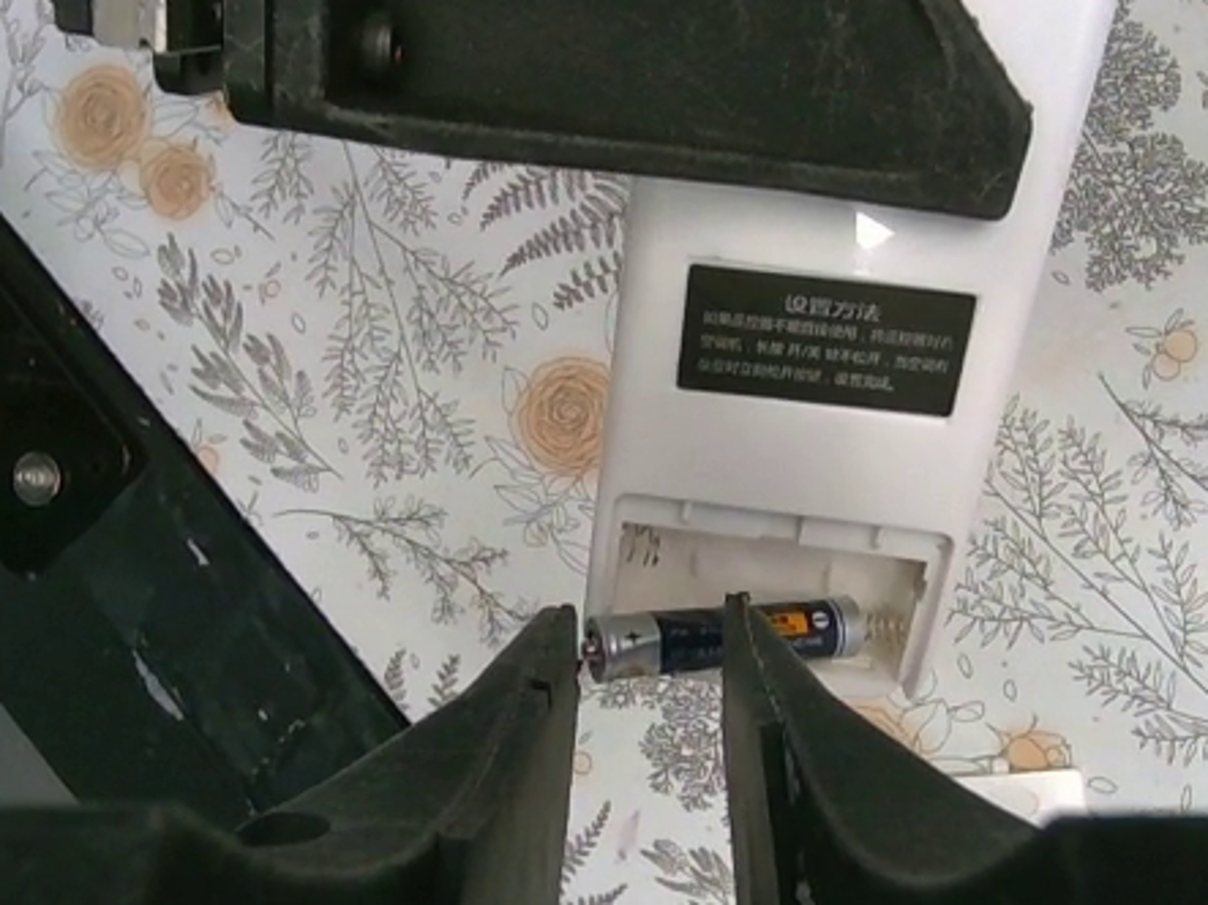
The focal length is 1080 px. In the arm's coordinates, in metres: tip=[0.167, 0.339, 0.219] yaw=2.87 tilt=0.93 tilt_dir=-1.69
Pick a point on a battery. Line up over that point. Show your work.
Battery: pixel (642, 644)
Spot straight below the gripper: (655, 629)
Gap right in the picture ≈ -0.002 m
Gap up in the picture ≈ -0.003 m
Picture right, in the arm's axes = (cos(yaw), sin(yaw)) = (cos(2.87), sin(2.87)) = (-0.963, 0.268)
Picture up, in the arm's axes = (-sin(yaw), cos(yaw)) = (-0.268, -0.963)
Move = gap right * picture right + gap up * picture up = -0.002 * (-0.963, 0.268) + (-0.003) * (-0.268, -0.963) = (0.003, 0.002) m
Target = tip + move = (0.167, 0.339) + (0.003, 0.002) = (0.170, 0.341) m
Distance to move = sqrt(0.003^2 + 0.002^2) = 0.004 m
Lined up to begin with (within 0.02 m)? 0.004 < 0.02, so yes
